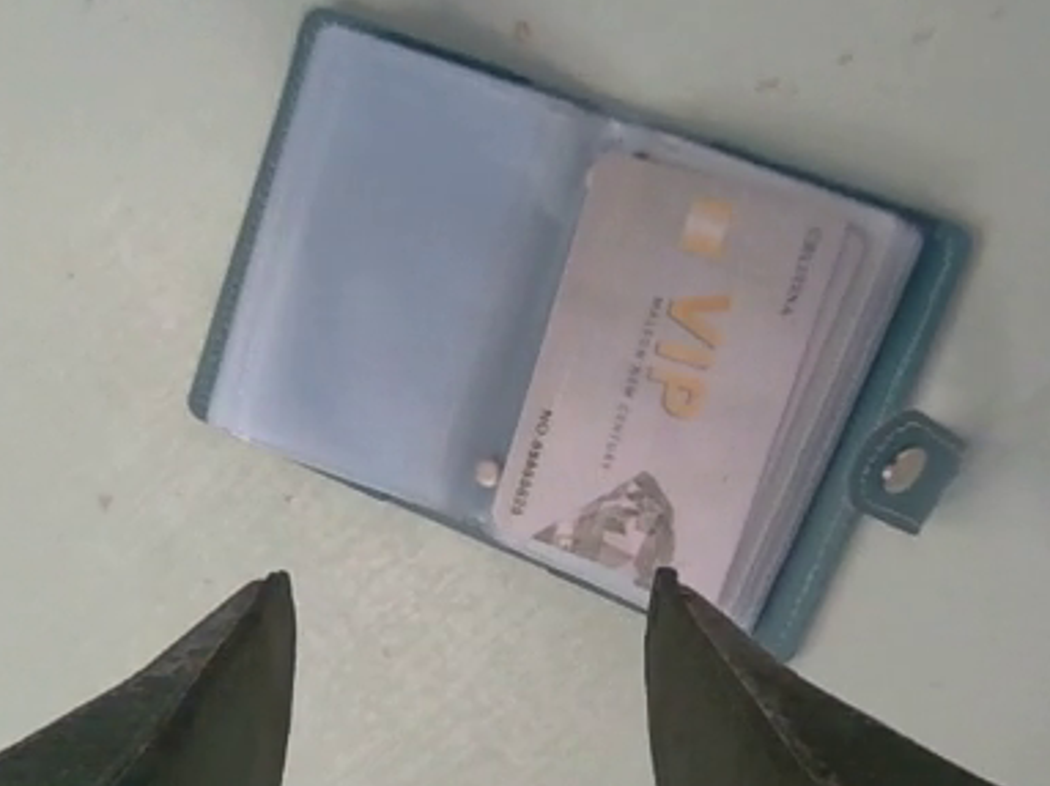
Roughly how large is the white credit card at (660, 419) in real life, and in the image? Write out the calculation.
Real span ≈ 9.1 cm
Opposite edges: (610, 590), (732, 178)
Span in pixels = √((732 - 610)² + (590 - 178)²) = 430 px
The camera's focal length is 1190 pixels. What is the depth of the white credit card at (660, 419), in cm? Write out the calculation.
Distance = focal length · real span / span in pixels = 1190 · 9.1 / 430 = 25.2 cm
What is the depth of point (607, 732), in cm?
28.1
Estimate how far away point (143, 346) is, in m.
0.308
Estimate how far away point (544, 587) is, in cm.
28.2
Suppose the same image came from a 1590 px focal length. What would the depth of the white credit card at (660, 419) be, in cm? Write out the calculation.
Distance = focal length · real span / span in pixels = 1590 · 9.1 / 430 = 33.6 cm
